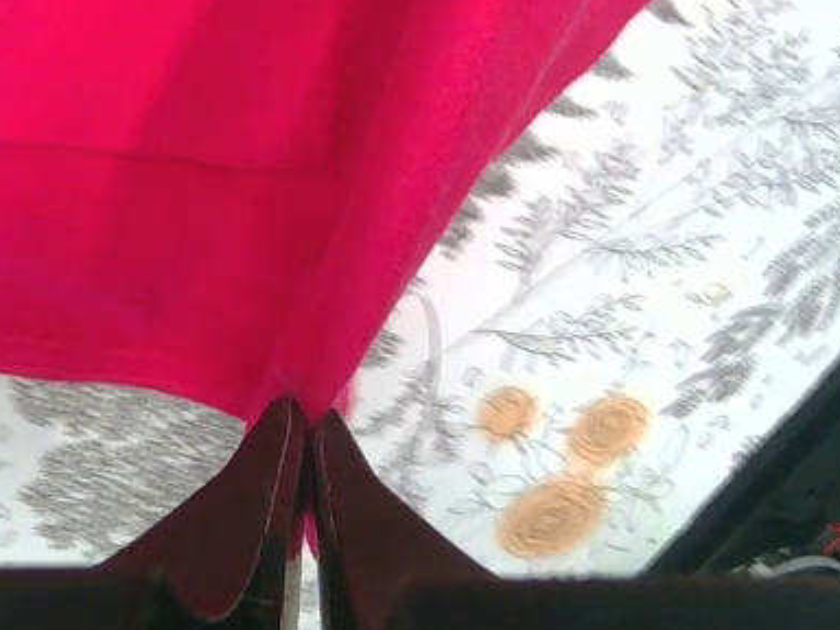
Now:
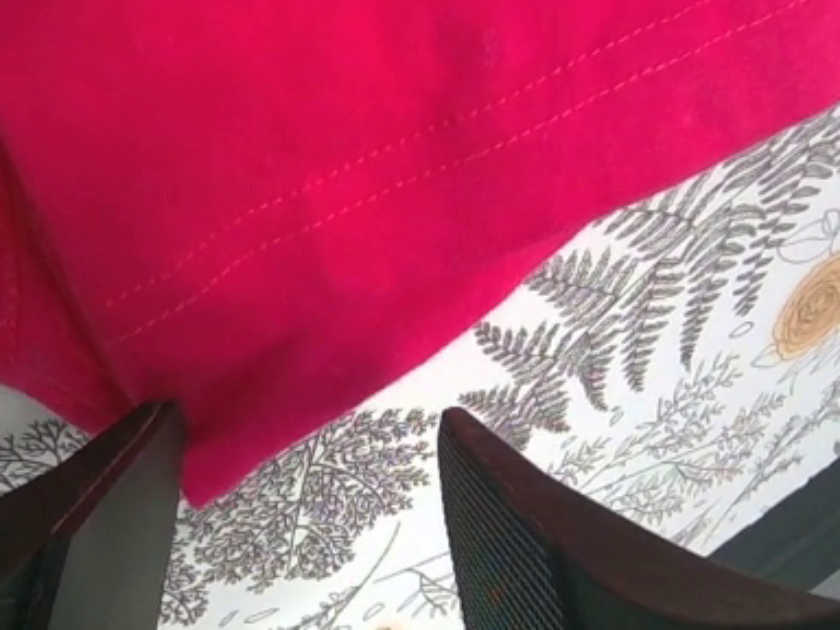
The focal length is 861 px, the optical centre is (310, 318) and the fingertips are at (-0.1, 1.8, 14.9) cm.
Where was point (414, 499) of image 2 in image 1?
[426, 276]
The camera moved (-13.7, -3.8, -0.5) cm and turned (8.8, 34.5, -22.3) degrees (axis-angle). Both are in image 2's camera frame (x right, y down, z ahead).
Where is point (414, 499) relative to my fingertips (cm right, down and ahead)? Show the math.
Match in image 1: (426, 276)
Lens distortion: small
With the camera's turn undone = (426, 276) rotated by (-8.8, -34.5, 22.3) degrees = (-132, 354)
Disparity in x = -132 − 414 = -546 px
Pixels from centre = -132 − 310 = -442 px
Depth = (focal length × move right − pixels from centre × move ahead) ÷ disparity = (861 × (-13.7) − (-442) × (-0.5)) ÷ (-546) = (-11795.7 − 221) ÷ (-546) = -12016.7 ÷ (-546) = 22.0 cm
Right of the camera = (x − centre x) × depth ÷ focal length = (414 − 310) × 22.0 ÷ 861 = 2.7 cm
Down from the camera = (y − centre y) × depth ÷ focal length = (499 − 318) × 22.0 ÷ 861 = 4.6 cm
From the fingertips = (right, down, depth) − fingertips = (2.7, 4.6, 22.0) − (-0.1, 1.8, 14.9) = (2.8, 2.8, 7.1) cm
Between the fingers? no
